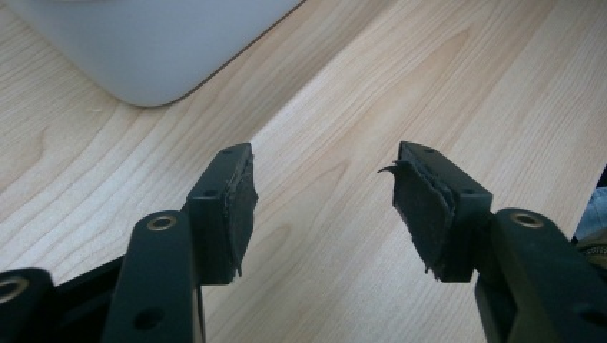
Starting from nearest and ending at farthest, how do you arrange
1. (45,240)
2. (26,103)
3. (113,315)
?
(113,315), (45,240), (26,103)

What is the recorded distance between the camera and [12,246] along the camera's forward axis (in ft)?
0.47

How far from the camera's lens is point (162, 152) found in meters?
0.17

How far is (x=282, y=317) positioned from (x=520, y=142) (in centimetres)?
17.7

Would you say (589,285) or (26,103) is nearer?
(589,285)

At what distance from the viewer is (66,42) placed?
0.13 meters

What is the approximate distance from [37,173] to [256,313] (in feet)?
0.43

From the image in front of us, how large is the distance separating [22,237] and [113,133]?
6.4cm

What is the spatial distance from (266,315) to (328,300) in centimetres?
3.0

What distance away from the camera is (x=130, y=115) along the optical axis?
0.568 ft

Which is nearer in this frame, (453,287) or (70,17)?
(70,17)

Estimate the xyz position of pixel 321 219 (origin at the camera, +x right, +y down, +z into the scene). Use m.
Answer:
(0.009, 0.025, 0.164)

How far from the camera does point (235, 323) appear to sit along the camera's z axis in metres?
0.14

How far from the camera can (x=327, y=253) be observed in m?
0.16

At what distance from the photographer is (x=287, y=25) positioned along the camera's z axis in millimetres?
207

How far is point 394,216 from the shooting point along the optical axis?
0.17 meters

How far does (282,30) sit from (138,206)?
0.459ft

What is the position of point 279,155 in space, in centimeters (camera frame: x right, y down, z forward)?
(-1.3, -0.9, 17.4)

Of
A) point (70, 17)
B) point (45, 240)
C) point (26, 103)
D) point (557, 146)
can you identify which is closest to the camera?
point (70, 17)

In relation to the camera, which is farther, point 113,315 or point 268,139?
point 268,139

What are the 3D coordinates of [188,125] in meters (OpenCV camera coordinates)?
(-0.065, -0.026, 0.175)

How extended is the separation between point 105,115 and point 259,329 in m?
0.14

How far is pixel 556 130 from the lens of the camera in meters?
0.20
